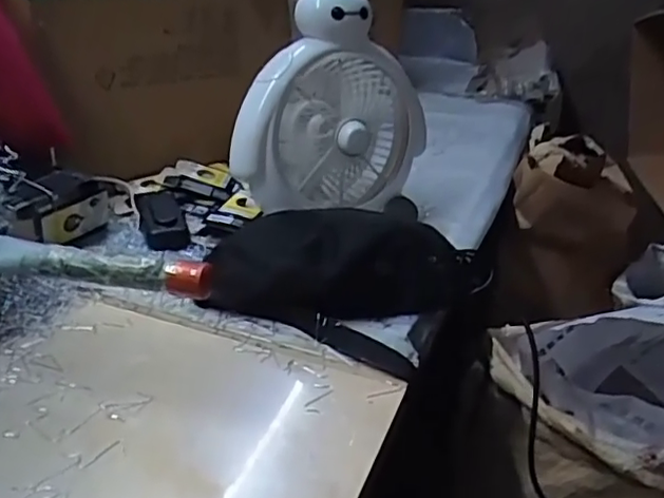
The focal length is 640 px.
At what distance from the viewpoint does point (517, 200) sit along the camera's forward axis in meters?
1.01

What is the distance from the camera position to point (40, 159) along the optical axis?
0.79 m

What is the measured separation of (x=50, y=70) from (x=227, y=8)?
0.776ft

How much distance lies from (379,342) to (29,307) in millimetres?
333

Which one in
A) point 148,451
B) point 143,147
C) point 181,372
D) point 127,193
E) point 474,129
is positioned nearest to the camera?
point 148,451

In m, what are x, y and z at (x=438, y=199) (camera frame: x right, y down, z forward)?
(0.150, -0.069, 0.899)

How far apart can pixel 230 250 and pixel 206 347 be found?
0.312ft

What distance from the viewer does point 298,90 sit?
759 mm

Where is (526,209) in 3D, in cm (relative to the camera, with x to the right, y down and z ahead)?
(30.7, -6.2, 100.6)

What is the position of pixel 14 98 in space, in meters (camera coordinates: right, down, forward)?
(-0.364, -0.172, 0.731)

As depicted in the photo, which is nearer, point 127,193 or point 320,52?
point 320,52

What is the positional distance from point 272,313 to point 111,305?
15.8 cm

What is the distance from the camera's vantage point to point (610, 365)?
0.87 metres

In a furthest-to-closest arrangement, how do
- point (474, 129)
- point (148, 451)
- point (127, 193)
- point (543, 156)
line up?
point (474, 129) → point (543, 156) → point (127, 193) → point (148, 451)

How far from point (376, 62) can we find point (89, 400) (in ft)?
1.59

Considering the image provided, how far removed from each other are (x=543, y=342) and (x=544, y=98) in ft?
2.69

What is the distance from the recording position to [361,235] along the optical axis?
600mm

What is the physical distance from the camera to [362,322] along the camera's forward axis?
0.60 m

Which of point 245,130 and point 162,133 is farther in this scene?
point 162,133

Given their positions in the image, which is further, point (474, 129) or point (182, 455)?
point (474, 129)

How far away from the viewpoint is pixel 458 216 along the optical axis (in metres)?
0.85

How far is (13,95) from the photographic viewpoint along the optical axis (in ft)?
2.39

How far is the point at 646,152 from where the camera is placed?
134.0cm
